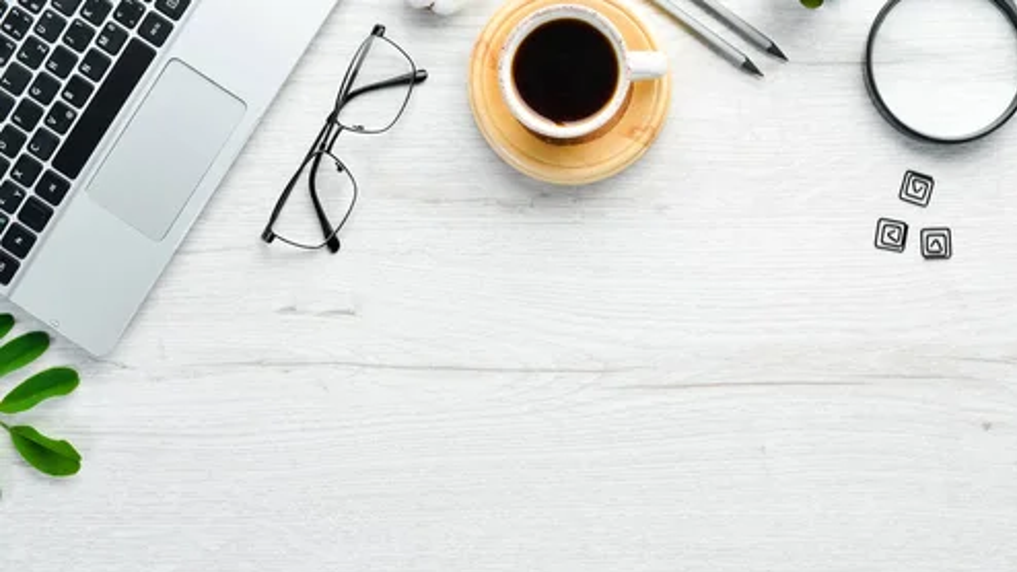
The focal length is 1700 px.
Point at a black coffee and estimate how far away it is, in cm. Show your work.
Position in the image: (567, 70)
Opposite edges: (515, 66), (616, 75)
Apparent span = sqrt((616 - 515)**2 + (75 - 66)**2) = 101 px
Physical span ~ 6.2 cm
Distance = focal length * physical span / apparent span = 1700 * 6.2 / 101 = 104.4 cm
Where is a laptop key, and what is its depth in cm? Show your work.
Position in the image: (103, 110)
Opposite edges: (62, 173), (145, 44)
Apparent span = sqrt((145 - 62)**2 + (173 - 44)**2) = 153 px
Physical span ~ 9.4 cm
Distance = focal length * physical span / apparent span = 1700 * 9.4 / 153 = 104.4 cm
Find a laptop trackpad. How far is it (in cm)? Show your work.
Position in the image: (165, 151)
Opposite edges: (122, 219), (208, 81)
Apparent span = sqrt((208 - 122)**2 + (219 - 81)**2) = 163 px
Physical span ~ 10.1 cm
Distance = focal length * physical span / apparent span = 1700 * 10.1 / 163 = 105.3 cm
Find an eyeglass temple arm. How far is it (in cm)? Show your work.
Position in the image: (388, 85)
Opposite edges: (338, 108), (427, 73)
Apparent span = sqrt((427 - 338)**2 + (108 - 73)**2) = 96 px
Physical span ~ 6.0 cm
Distance = focal length * physical span / apparent span = 1700 * 6.0 / 96 = 106.2 cm
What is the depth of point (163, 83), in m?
1.047
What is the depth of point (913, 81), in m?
1.072
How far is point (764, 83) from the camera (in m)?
1.076
